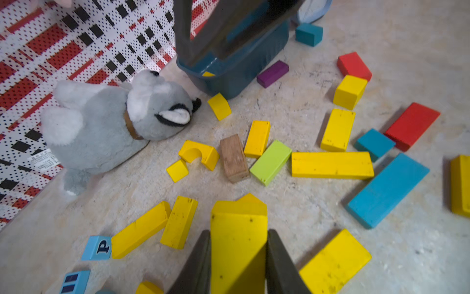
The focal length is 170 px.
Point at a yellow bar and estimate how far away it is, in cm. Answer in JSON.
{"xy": [350, 165], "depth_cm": 20.1}
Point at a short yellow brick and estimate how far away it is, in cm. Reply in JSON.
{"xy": [180, 221], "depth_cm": 22.8}
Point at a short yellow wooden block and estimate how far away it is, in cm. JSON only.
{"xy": [343, 256], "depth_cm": 16.3}
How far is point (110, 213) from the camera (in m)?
0.286
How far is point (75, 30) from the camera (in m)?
0.368
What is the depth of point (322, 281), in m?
0.158
